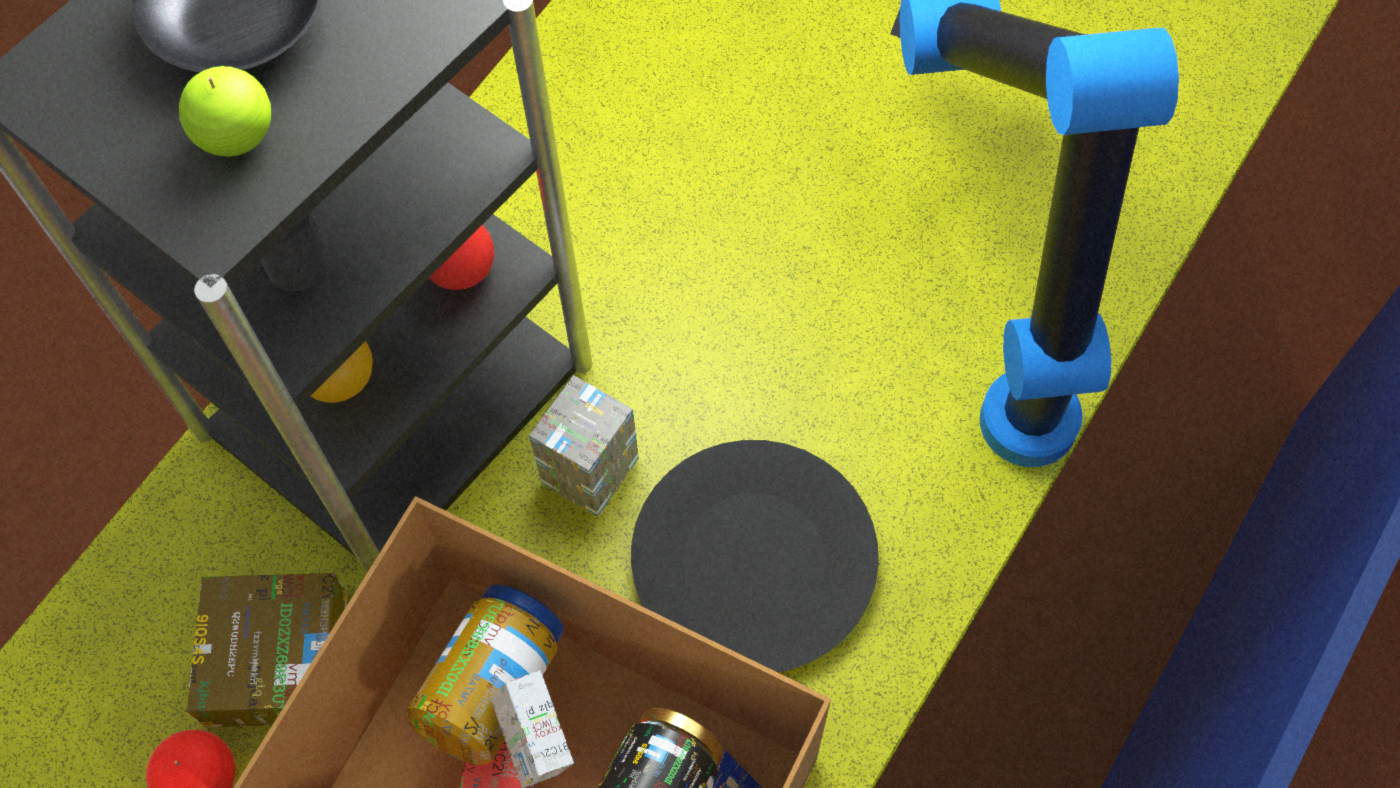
- the box at 531,729 further from lens than the plate at 757,551
Answer yes or no.
- no
- Estimate the distance between the camera and the jar at 480,669. A rough figure will do.
- 1.4 m
- Which is further off, the spot at 670,359 or the spot at 507,593?
- the spot at 670,359
- I want to know how far the spot at 407,628 is from the camera. A rough figure will do.
- 1.5 m
- Looking at this photo, what's the depth of the spot at 203,79? A rough figure will do.
- 1.1 m
- i need the depth for the spot at 242,293
A rough figure will do.
- 1.3 m
- what is distance of the spot at 1004,29 to the camera
A rough figure will do.
- 1.4 m
- depth of the spot at 538,665
A rough figure will do.
- 1.4 m
